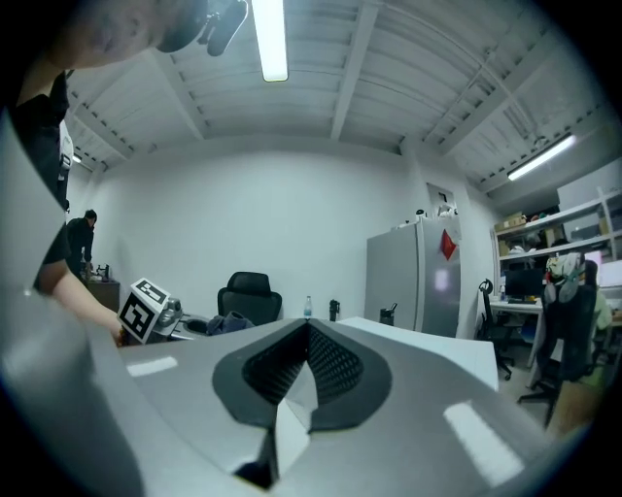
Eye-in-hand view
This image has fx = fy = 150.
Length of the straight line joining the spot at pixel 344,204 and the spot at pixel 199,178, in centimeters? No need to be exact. 160 cm.
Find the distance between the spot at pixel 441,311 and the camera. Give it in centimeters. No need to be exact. 66 cm.
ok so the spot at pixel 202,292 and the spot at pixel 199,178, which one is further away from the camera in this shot The spot at pixel 199,178.
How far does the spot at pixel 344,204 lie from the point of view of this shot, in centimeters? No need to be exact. 137 cm.
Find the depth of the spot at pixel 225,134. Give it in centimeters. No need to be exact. 153 cm.
